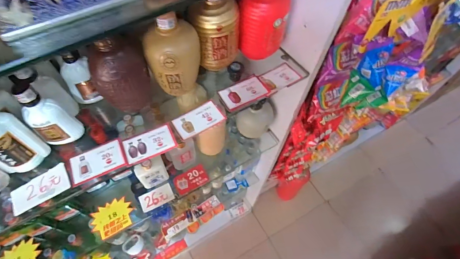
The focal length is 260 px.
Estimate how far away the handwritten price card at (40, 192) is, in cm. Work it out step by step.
Edges: (11, 205), (68, 173)
Actual span ≈ 10.2 cm
Span in the image = √((68 − 11)² + (205 − 173)²) = 65 px
Depth = focal length × actual span ÷ span in the image = 260 × 10.2 ÷ 65 = 40.8 cm
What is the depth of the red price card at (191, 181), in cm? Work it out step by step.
Edges: (175, 189), (206, 172)
Actual span ≈ 9.6 cm
Span in the image = √((206 − 175)² + (189 − 172)²) = 35 px
Depth = focal length × actual span ÷ span in the image = 260 × 9.6 ÷ 35 = 71.3 cm
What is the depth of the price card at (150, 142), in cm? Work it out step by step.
Edges: (125, 154), (174, 135)
Actual span ≈ 9.0 cm
Span in the image = √((174 − 125)² + (154 − 135)²) = 53 px
Depth = focal length × actual span ÷ span in the image = 260 × 9.0 ÷ 53 = 44.2 cm
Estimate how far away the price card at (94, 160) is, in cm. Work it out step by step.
Edges: (70, 173), (123, 151)
Actual span ≈ 9.6 cm
Span in the image = √((123 − 70)² + (173 − 151)²) = 57 px
Depth = focal length × actual span ÷ span in the image = 260 × 9.6 ÷ 57 = 43.8 cm
